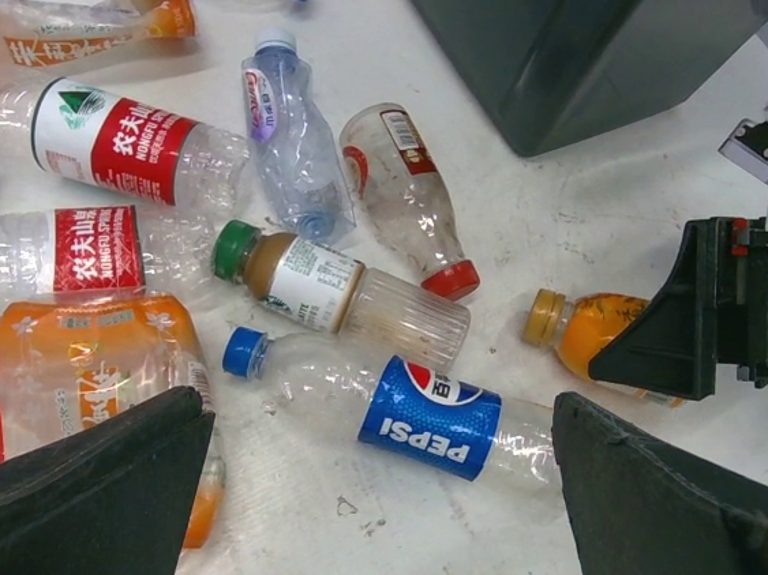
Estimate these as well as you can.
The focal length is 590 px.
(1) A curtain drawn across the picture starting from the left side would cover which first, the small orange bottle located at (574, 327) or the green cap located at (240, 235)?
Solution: The green cap
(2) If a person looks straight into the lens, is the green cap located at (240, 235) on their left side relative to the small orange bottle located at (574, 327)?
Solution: No
